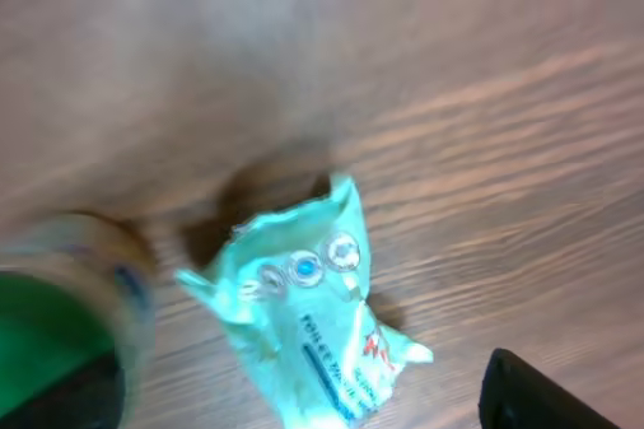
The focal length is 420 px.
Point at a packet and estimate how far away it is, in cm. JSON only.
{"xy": [308, 323], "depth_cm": 15.5}
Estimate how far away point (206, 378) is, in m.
0.20
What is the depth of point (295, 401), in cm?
17.0
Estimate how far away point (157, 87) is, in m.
0.16
